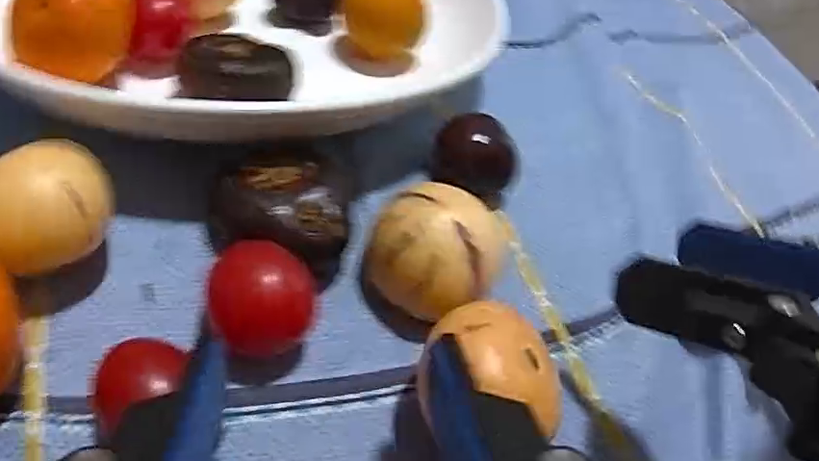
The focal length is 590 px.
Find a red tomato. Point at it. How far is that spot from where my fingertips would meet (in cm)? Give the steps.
Where the fingertips would meet: at (323, 363), depth ≈ 13.1 cm
Red tomato: at (260, 296), depth ≈ 14.3 cm
Forward = object depth − fingertip depth = 14.3 − 13.1 = 1.2 cm
Right of the fingertips ≈ -1.5 cm
Down from the fingertips ≈ -1.3 cm
Straight-line distance = √(forward² + right² + down²) = √(1.2² + (-1.5)² + (-1.3)²) = 2.3 cm
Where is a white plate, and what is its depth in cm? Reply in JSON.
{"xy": [228, 127], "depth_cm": 17.3}
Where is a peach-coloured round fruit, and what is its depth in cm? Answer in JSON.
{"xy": [501, 362], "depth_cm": 12.4}
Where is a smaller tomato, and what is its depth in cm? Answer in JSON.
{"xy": [135, 377], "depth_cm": 12.0}
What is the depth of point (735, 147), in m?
0.277
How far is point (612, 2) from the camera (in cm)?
38.0
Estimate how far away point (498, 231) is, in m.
0.162
